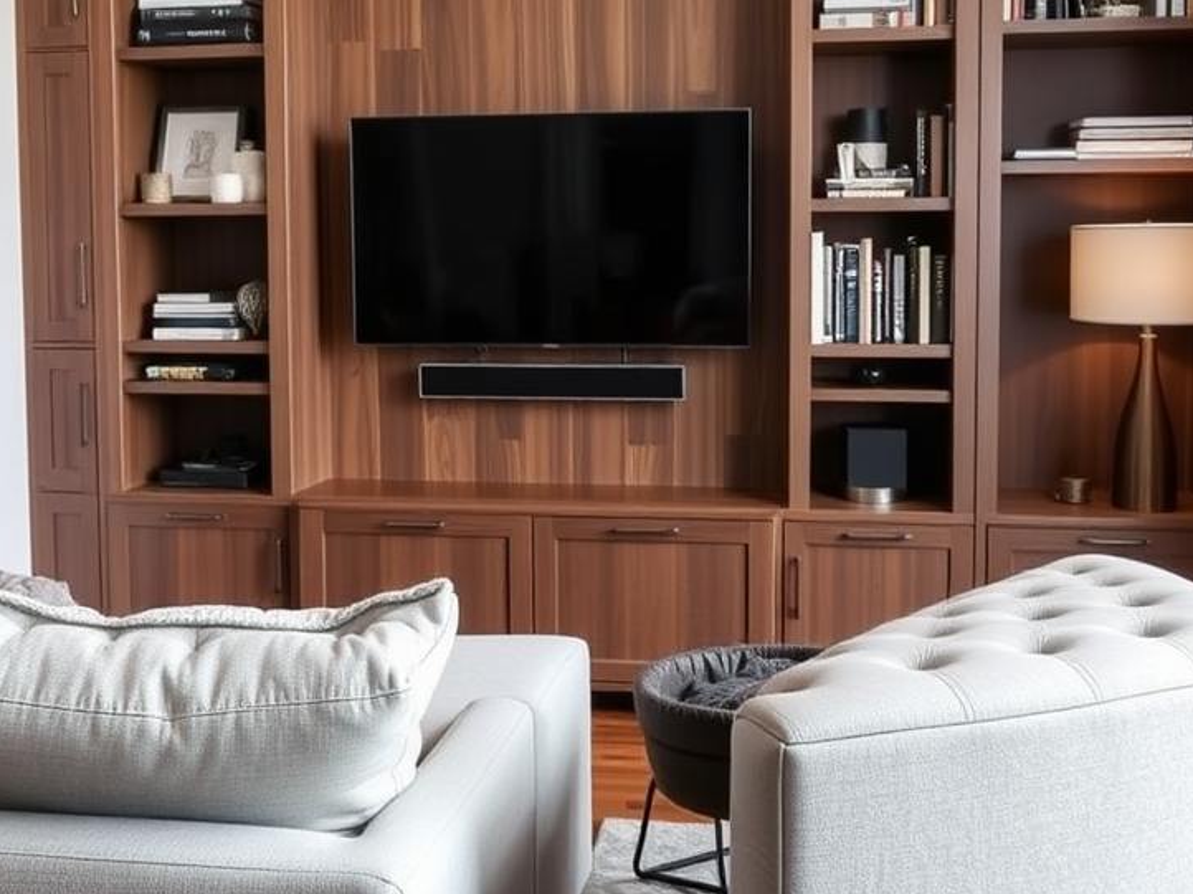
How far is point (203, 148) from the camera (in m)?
4.81
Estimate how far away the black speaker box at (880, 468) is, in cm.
434.8
